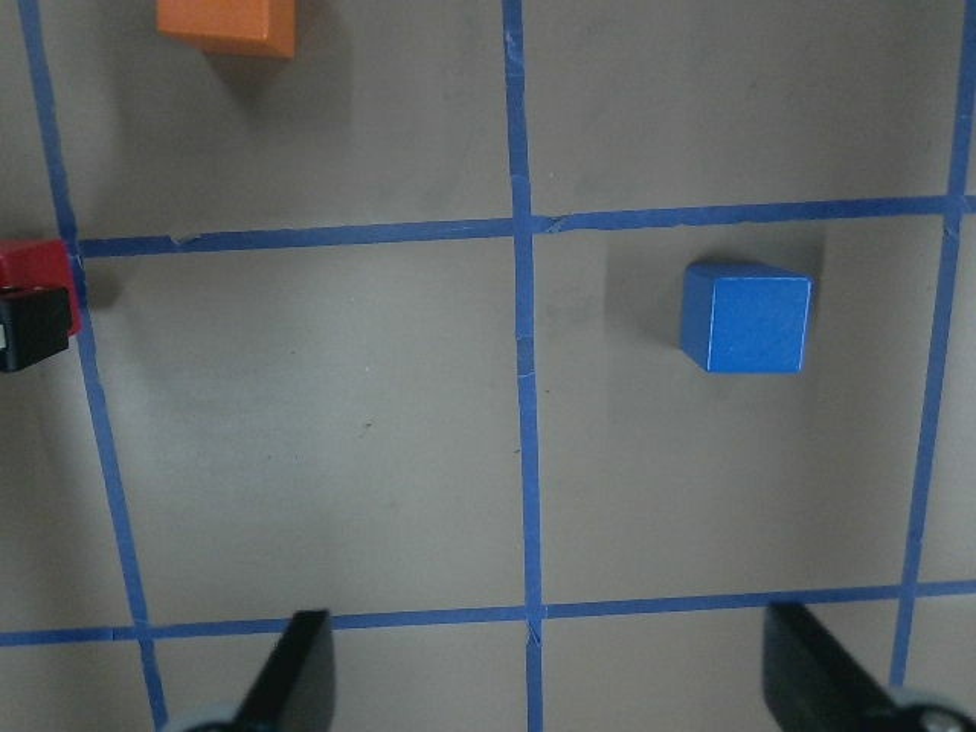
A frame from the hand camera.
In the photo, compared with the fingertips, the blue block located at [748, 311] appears higher.
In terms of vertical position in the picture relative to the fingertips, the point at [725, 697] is further down.
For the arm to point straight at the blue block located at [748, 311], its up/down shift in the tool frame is 0.063 m up.
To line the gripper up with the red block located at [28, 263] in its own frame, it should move 0.238 m left and 0.087 m up.
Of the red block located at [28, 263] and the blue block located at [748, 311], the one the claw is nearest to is the blue block.
